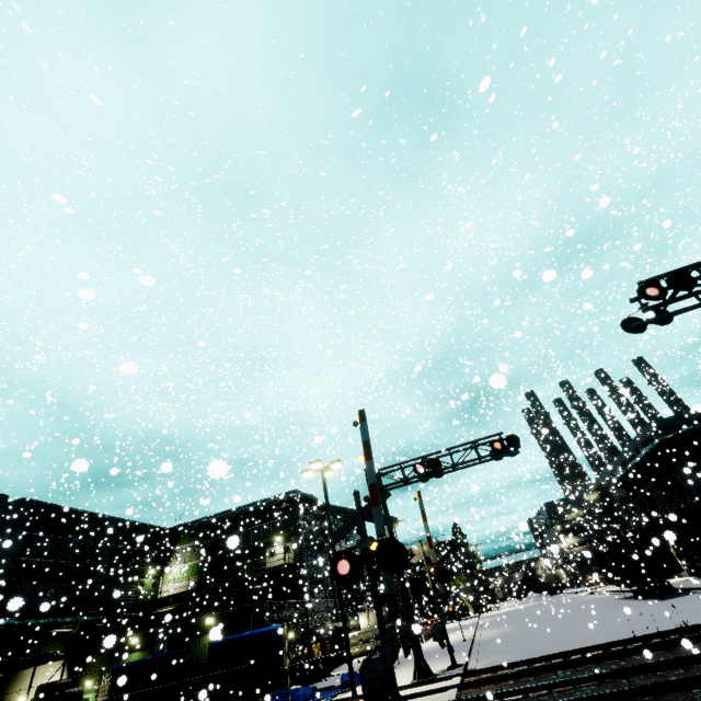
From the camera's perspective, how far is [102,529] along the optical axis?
32.9 metres

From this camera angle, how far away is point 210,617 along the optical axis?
2630 cm

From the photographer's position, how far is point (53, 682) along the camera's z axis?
1912cm

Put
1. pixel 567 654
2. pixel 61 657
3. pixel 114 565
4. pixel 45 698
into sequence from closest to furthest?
pixel 567 654 → pixel 45 698 → pixel 61 657 → pixel 114 565

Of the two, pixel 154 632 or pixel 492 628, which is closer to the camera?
pixel 154 632

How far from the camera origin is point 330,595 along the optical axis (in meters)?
37.6

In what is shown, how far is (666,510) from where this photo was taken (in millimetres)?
32500

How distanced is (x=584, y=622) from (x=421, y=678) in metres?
14.7

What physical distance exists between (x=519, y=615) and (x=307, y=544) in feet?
88.2

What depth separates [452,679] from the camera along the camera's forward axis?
13094 millimetres

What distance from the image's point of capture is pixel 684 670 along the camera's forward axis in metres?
8.79

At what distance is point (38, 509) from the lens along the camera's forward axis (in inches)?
1120

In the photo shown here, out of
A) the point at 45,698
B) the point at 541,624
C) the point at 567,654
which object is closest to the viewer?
the point at 567,654

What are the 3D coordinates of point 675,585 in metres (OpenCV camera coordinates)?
(26.10, 18.88, 28.17)

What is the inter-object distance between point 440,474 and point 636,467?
2472 centimetres

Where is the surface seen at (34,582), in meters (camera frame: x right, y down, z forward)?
(-22.81, 16.72, 25.30)

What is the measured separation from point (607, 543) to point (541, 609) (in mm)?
38467

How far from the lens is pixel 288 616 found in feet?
93.9

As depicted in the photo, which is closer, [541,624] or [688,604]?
[688,604]

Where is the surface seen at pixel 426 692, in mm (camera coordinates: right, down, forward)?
(2564, 11528, 11805)

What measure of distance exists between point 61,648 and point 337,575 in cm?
3320

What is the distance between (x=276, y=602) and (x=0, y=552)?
20.2 meters

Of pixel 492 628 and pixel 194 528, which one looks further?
pixel 194 528
